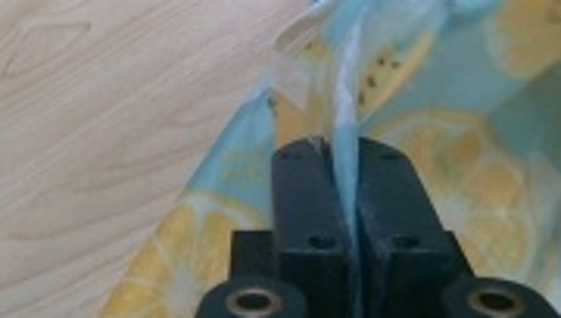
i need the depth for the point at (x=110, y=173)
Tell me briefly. The depth is 7.5 in.
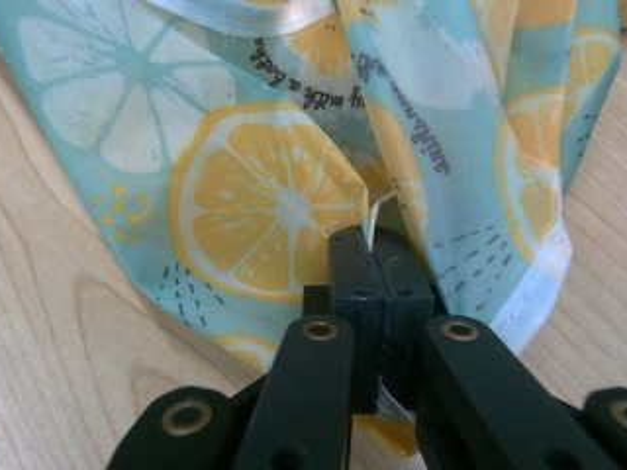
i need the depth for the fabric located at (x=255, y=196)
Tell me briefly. The depth is 3.9 in.
